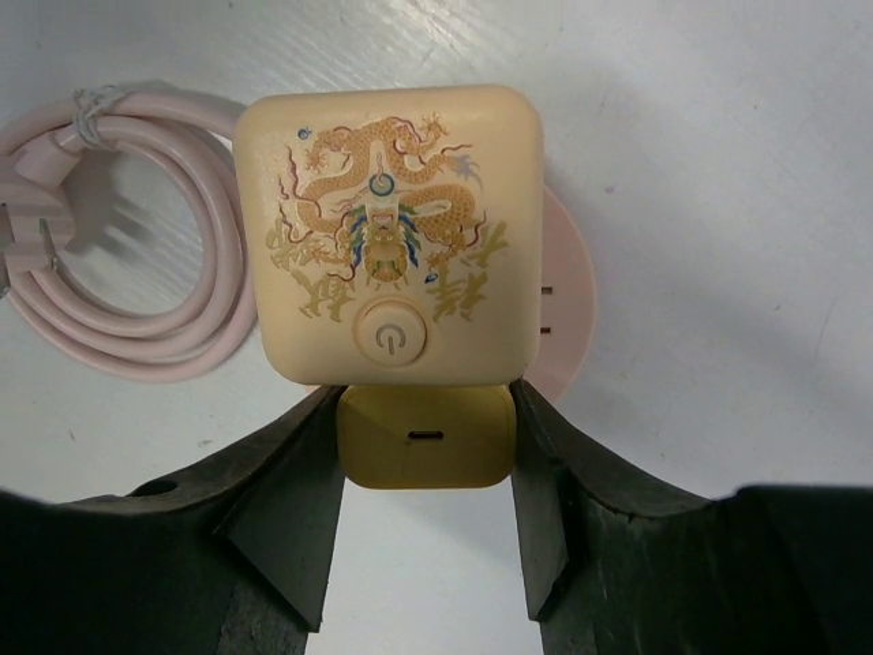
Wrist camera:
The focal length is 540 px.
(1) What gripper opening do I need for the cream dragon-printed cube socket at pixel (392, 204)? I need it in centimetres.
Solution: about 5.5 cm
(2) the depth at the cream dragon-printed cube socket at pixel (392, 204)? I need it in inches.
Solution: about 3.8 in
